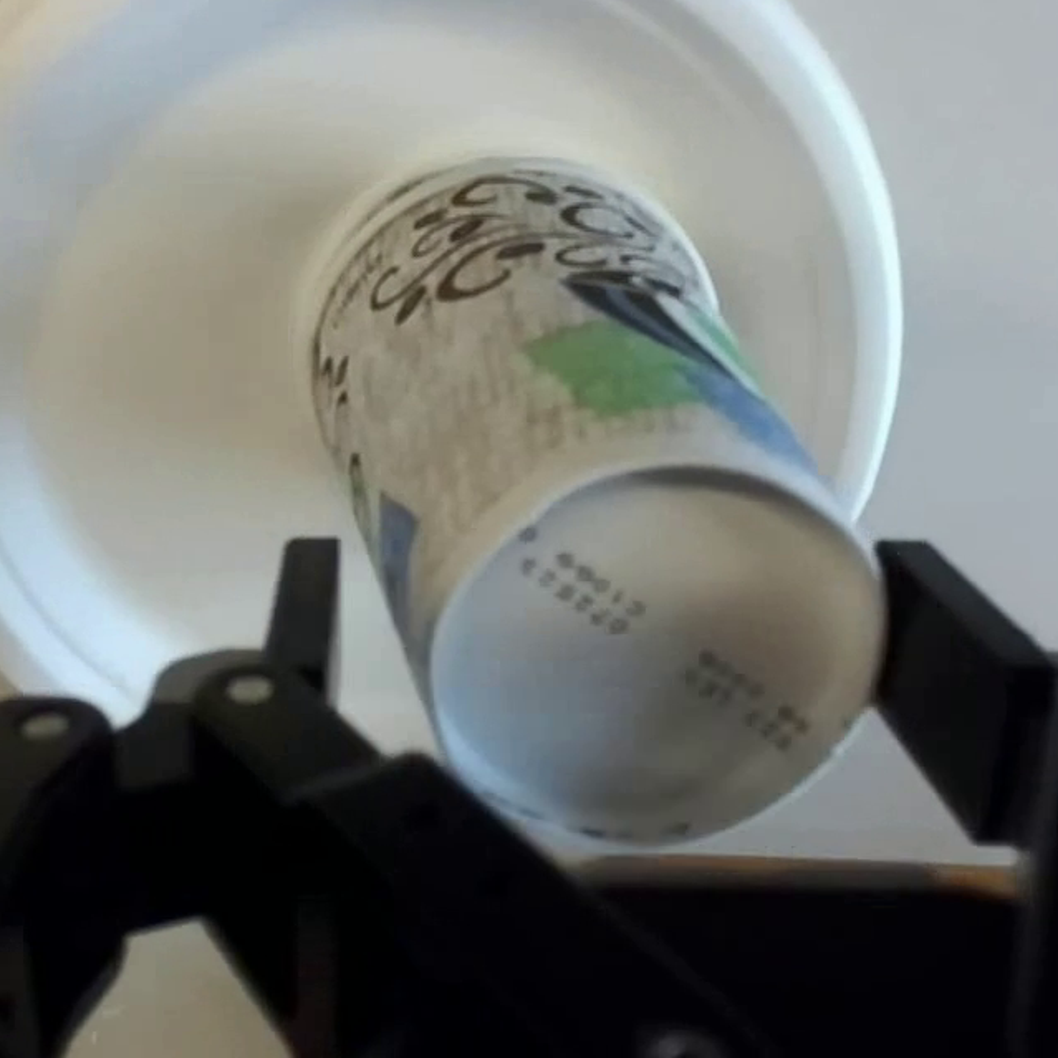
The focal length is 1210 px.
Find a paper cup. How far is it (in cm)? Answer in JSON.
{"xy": [628, 575], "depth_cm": 15.3}
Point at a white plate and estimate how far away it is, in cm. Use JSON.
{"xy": [305, 28], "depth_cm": 24.9}
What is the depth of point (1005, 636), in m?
0.13
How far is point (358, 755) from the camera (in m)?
0.10
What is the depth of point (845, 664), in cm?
15.4
